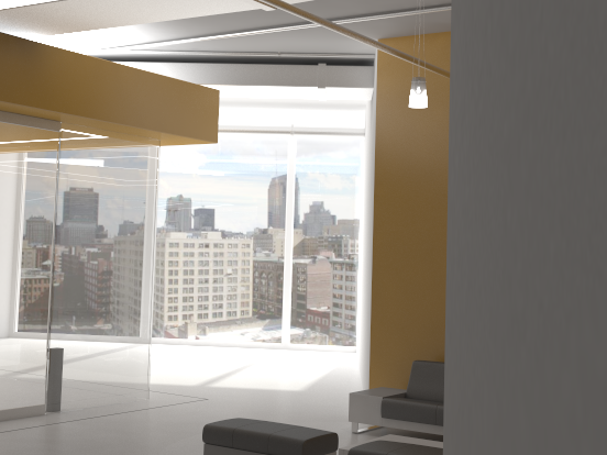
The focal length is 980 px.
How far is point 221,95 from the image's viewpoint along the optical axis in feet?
45.1

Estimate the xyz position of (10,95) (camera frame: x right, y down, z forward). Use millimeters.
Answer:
(-2963, -1338, 9671)

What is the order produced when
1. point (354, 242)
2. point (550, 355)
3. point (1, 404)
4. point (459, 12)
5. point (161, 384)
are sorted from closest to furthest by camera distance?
point (550, 355), point (459, 12), point (1, 404), point (161, 384), point (354, 242)

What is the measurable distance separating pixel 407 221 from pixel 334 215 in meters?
8.36

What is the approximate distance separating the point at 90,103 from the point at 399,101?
3606 millimetres

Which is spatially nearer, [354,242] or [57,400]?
[57,400]

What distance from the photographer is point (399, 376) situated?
11.4 m

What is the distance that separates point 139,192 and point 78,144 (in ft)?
3.89

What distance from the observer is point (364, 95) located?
13428 millimetres

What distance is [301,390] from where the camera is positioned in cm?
1372

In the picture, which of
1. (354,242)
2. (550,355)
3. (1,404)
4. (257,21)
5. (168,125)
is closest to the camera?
(550,355)

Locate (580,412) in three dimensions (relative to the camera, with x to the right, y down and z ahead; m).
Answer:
(0.44, 0.29, 1.59)

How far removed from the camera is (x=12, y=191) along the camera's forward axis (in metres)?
10.4

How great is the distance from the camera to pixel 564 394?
1.70 meters

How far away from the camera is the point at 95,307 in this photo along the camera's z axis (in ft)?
37.6

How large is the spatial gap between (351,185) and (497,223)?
56.9ft

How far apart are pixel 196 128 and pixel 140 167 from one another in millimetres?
868

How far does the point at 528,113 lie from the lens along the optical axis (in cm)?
207

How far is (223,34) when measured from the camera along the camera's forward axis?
456 inches

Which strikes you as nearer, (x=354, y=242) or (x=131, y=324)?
(x=131, y=324)

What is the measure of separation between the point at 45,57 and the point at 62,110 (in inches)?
23.2

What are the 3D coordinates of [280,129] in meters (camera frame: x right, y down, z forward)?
(-0.40, -1.74, 17.17)

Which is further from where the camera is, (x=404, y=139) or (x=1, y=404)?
(x=404, y=139)
